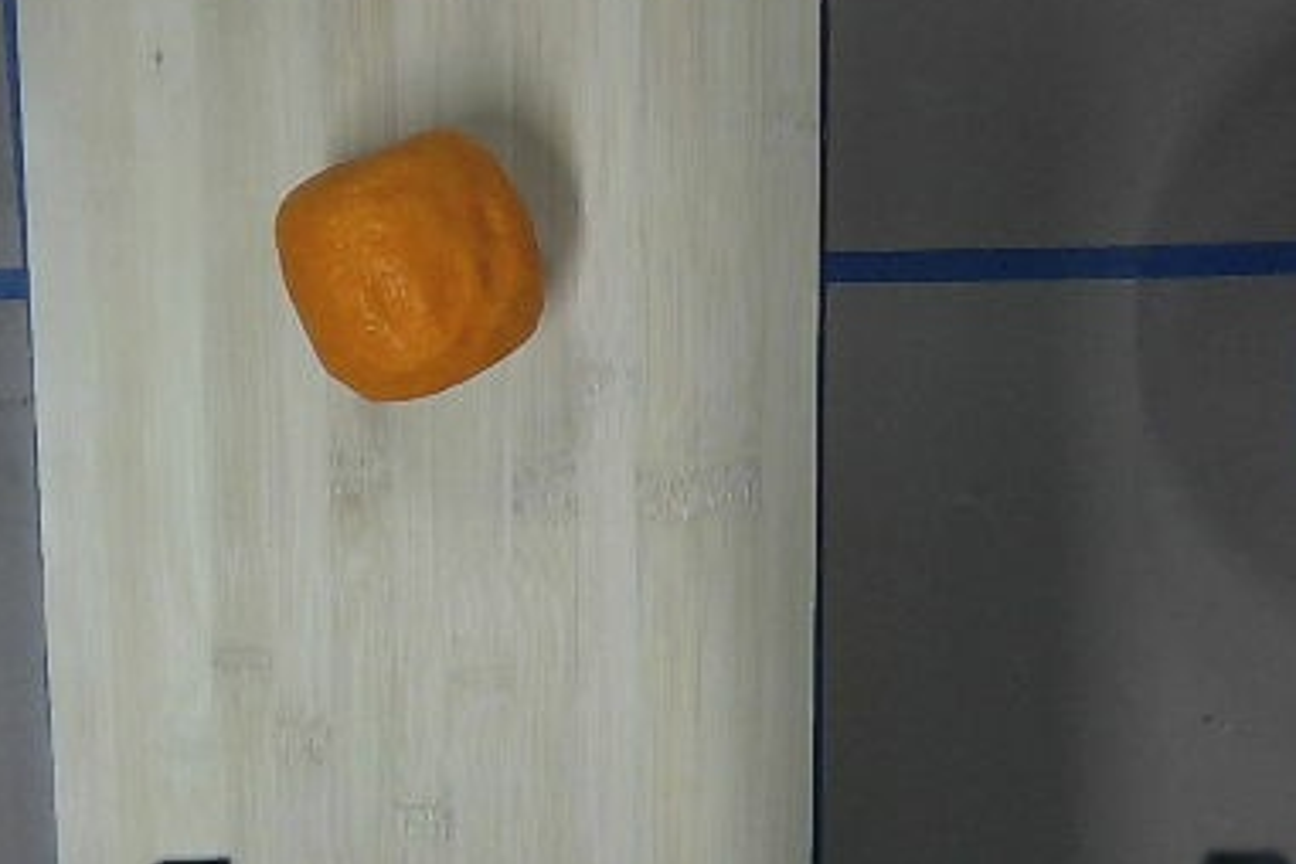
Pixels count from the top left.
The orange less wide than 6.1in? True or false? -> true
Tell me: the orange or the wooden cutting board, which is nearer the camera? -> orange
